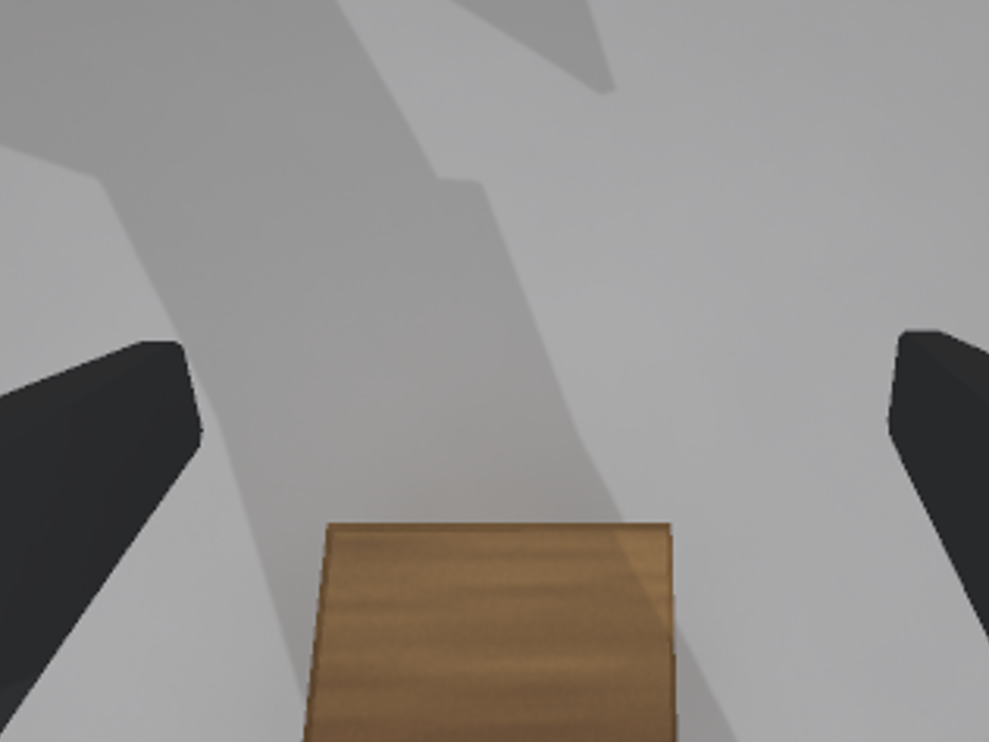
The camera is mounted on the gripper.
Prompt: Where's the surface at (54, 148) relative to the claw, left or right?
Response: Left.

Prompt: Is the surface at (54, 148) beyond where the jaws end up after a 0.081 m advance along their pointing direction? True or false?
Response: False.

Prompt: please estimate depth for the block at (492, 696)
Give it in m.
Response: About 0.092 m.

Prompt: Before approaching the block at (492, 696), how far must I move horizontally and vertically to be lined up? Give it in m.
Response: Left by 0.005 m / down by 0.029 m.

